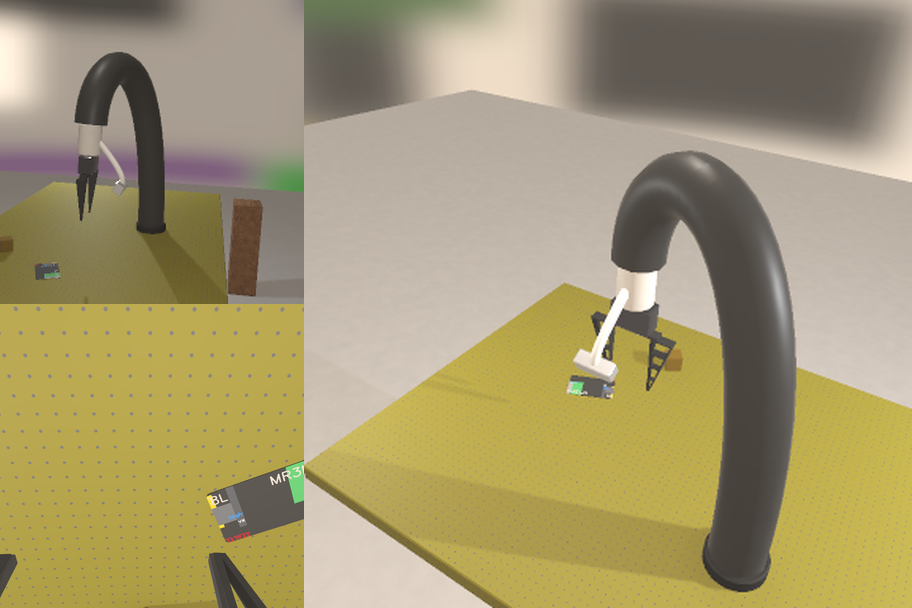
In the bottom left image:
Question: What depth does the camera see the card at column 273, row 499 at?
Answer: 22.0 cm.

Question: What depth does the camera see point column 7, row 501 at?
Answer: 21.9 cm.

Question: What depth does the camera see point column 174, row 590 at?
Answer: 27.2 cm.

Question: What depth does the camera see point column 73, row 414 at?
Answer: 18.6 cm.

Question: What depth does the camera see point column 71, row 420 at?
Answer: 18.8 cm.

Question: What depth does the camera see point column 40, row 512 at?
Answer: 22.5 cm.

